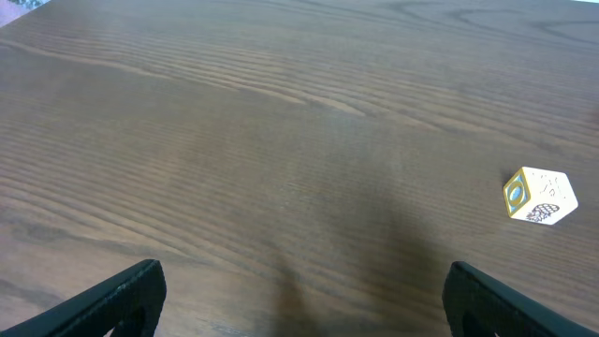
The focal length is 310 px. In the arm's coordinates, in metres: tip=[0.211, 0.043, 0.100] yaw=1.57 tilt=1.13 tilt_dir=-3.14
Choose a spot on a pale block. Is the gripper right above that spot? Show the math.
Pale block: at (539, 196)
Where the gripper would land: below the picture
Error right in the picture ≈ 0.166 m
Error up in the picture ≈ 0.085 m
Picture right, in the arm's axes = (cos(yaw), sin(yaw)) = (cos(1.57), sin(1.57)) = (0.001, 1.000)
Picture up, in the arm's axes = (-sin(yaw), cos(yaw)) = (-1.000, 0.001)
Move = error right × picture right + error up × picture up = 0.166 × (0.001, 1.000) + 0.085 × (-1.000, 0.001) = (-0.085, 0.166) m
New position = tip + move = (0.211, 0.043) + (-0.085, 0.166) = (0.126, 0.209) m
Distance to move = √((-0.085)² + 0.166²) = 0.186 m
Lined up (within 0.02 m)? 0.186 ≥ 0.02, so no
